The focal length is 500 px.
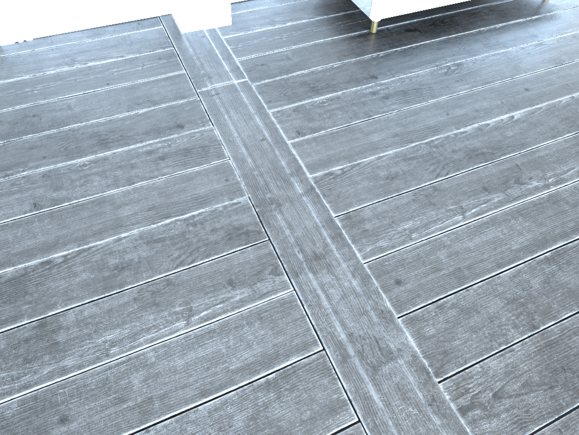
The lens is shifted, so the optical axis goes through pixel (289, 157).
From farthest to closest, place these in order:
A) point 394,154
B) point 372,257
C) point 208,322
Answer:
point 394,154
point 372,257
point 208,322

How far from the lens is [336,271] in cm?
135

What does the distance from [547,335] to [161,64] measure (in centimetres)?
159

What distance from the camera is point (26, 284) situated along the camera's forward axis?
130 centimetres

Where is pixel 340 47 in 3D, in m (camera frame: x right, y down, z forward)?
(0.22, -0.47, 2.12)

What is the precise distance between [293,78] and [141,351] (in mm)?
1150

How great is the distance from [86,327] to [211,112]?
2.75 ft

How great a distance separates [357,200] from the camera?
1537 millimetres

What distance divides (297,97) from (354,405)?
3.59ft

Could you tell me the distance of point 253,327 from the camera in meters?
1.24

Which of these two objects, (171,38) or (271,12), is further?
(271,12)

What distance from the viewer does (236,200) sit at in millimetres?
1516

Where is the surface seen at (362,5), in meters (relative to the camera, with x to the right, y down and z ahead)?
(0.31, -0.64, 2.09)

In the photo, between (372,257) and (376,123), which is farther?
(376,123)

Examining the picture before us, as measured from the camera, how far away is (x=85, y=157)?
1612 millimetres

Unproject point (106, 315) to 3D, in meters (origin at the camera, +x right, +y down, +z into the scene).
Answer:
(-0.46, 0.39, 1.25)

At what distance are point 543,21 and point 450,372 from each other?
1815 mm

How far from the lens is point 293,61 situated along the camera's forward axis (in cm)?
203

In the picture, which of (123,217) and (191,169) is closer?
(123,217)

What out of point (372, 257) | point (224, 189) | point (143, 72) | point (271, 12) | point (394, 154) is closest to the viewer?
point (372, 257)

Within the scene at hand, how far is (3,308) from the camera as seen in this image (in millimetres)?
1246

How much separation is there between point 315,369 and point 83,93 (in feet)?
4.23

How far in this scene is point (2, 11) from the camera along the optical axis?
194cm
